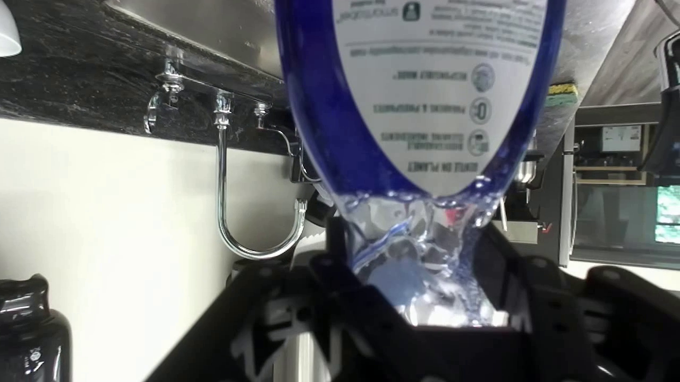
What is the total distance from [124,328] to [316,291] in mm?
597

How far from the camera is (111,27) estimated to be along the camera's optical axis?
0.439 meters

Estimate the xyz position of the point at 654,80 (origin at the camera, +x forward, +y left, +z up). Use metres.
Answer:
(3.751, -3.024, 1.083)

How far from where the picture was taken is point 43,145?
0.482 m

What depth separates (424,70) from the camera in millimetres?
124

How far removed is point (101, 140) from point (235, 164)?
0.268m

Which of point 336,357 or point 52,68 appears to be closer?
point 336,357

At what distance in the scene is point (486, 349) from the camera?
0.089 metres

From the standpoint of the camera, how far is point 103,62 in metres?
0.537

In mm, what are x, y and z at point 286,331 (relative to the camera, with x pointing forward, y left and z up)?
(118, 16, -42)

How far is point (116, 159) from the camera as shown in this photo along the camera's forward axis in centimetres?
56.7

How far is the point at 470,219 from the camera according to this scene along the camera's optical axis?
0.464ft

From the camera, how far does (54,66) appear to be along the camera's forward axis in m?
0.482

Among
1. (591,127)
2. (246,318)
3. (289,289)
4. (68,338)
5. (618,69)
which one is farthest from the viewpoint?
(591,127)

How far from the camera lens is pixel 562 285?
109mm

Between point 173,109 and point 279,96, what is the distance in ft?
0.755

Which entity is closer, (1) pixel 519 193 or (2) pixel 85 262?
(2) pixel 85 262

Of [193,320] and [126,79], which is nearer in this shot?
[126,79]

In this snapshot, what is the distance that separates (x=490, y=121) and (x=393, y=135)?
0.105 feet

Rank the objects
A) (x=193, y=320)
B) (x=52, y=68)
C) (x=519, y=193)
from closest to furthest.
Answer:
(x=52, y=68), (x=193, y=320), (x=519, y=193)

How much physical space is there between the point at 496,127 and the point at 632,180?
19.904 feet

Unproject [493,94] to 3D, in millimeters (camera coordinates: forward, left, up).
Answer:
(126, -50, 32)

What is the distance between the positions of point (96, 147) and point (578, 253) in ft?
19.674
